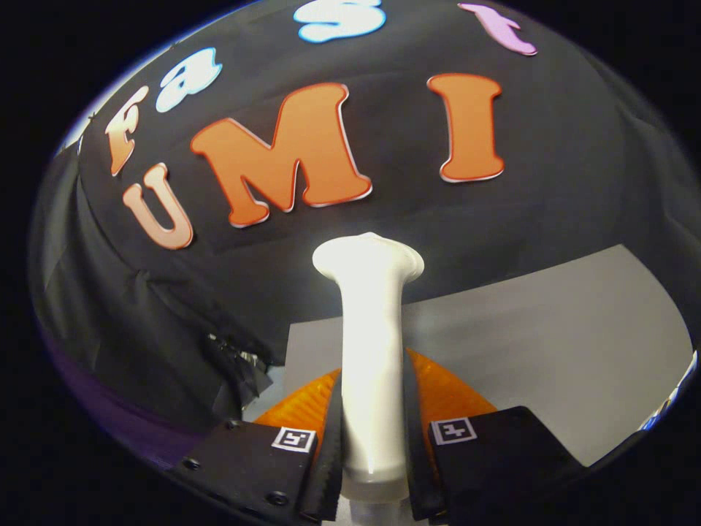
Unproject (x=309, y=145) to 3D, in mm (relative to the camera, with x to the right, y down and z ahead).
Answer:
(-92, -284, 446)

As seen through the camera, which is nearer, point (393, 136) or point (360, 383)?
point (360, 383)

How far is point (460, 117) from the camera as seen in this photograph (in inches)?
14.47

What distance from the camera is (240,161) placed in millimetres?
464

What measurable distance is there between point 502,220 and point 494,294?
414 millimetres

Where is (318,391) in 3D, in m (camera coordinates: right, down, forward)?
(-0.018, 0.073, 0.103)

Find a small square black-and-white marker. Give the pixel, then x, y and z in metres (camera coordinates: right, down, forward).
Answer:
(293, 439), at (-0.021, 0.067, 0.057)

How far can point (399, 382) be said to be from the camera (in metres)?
0.105

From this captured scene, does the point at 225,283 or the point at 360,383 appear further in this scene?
the point at 225,283

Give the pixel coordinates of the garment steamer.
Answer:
(369, 343)

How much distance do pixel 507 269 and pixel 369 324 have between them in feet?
2.374

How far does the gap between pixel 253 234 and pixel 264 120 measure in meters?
0.344

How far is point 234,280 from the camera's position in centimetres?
75.5

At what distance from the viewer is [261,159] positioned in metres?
0.465

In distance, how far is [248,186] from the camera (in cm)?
51.5

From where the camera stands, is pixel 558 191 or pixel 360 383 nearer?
pixel 360 383

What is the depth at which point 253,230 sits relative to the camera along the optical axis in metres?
0.608

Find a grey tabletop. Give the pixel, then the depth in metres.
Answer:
[558, 343], 0.159 metres

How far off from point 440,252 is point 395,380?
23.07 inches

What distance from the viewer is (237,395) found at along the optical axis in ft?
3.627
